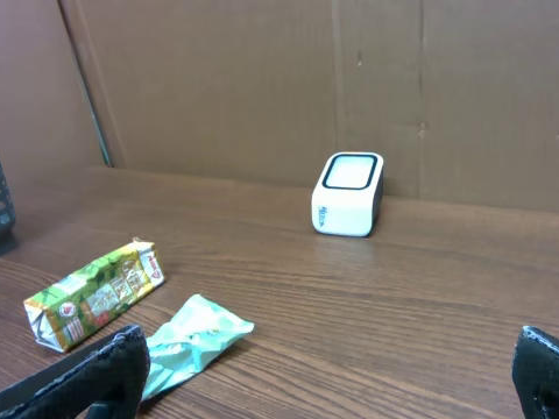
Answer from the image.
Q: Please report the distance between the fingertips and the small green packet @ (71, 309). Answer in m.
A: Around 0.373 meters
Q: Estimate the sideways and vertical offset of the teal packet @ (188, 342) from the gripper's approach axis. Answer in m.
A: Left by 0.127 meters; down by 0.179 meters
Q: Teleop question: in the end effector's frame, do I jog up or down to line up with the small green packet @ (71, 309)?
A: Down
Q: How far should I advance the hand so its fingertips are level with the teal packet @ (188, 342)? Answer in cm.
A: Around 18.4 centimeters
